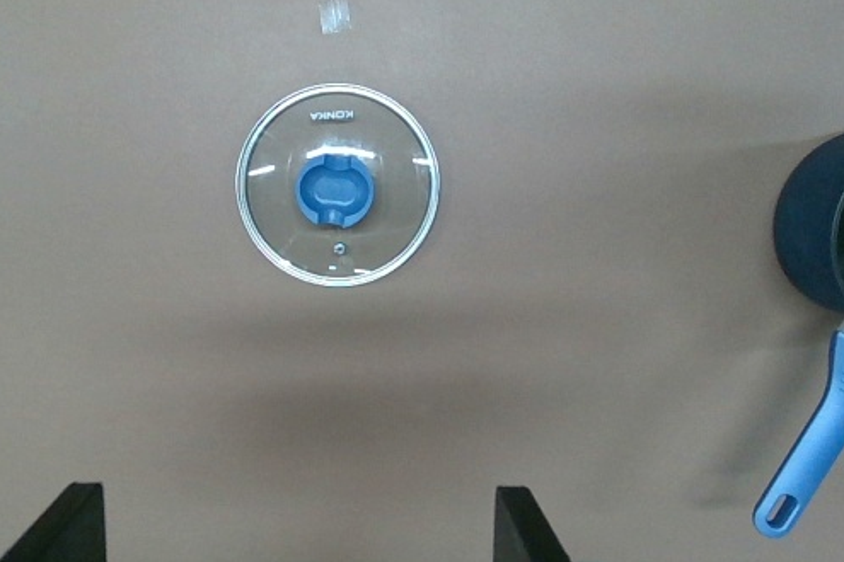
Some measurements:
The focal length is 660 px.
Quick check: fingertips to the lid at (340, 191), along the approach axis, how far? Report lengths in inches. 14.6 inches
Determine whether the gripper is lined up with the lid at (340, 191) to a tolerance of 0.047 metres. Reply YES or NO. NO
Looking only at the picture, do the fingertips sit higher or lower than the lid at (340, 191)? lower
